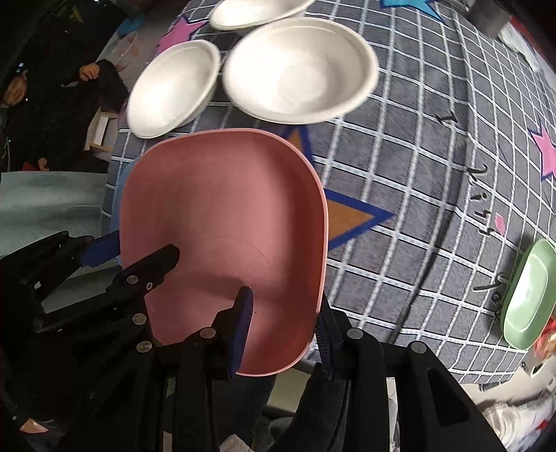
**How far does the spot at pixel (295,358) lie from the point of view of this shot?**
Roughly 11 cm.

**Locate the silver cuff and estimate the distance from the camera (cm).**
Not found.

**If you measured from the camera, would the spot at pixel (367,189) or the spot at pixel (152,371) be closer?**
The spot at pixel (152,371).

